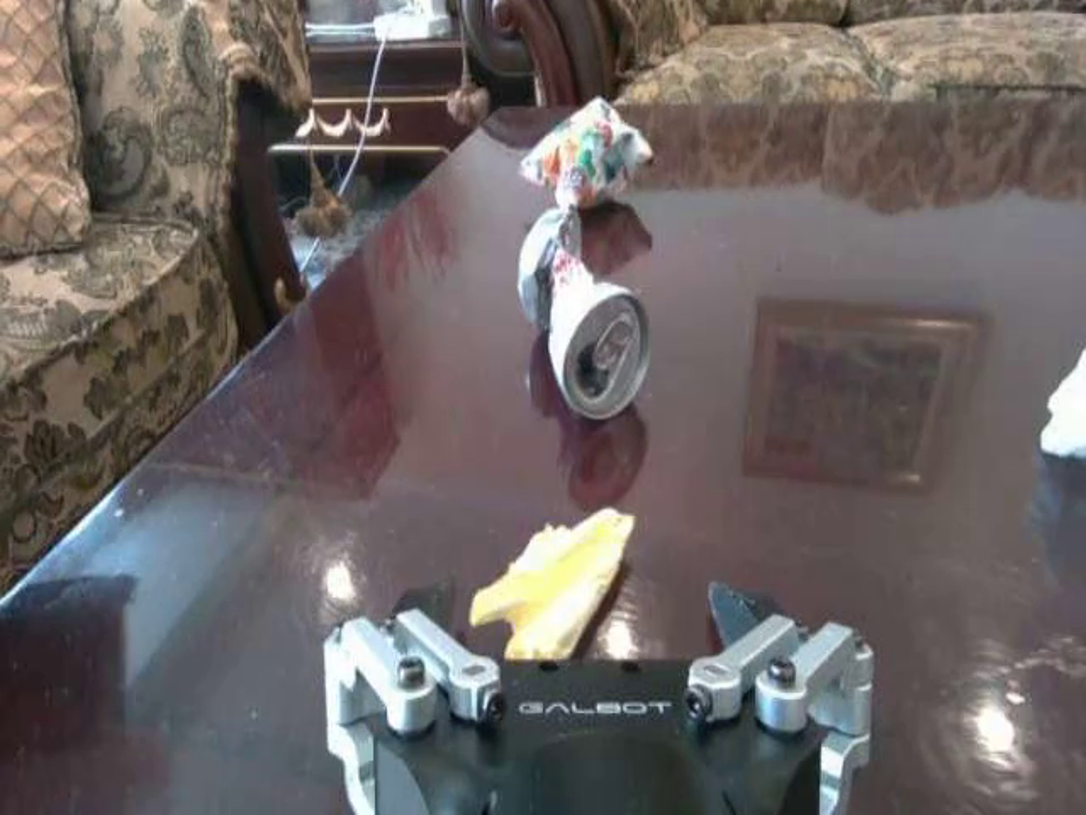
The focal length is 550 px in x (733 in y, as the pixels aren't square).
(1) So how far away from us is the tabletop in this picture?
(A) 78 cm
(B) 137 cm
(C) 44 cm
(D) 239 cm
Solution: C
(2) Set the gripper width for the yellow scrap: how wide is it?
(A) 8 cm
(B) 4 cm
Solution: B
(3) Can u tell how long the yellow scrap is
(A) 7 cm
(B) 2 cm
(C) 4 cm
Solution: A
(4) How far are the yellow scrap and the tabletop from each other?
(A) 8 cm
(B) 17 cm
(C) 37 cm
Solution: C
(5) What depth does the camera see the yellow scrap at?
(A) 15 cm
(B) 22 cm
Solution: B
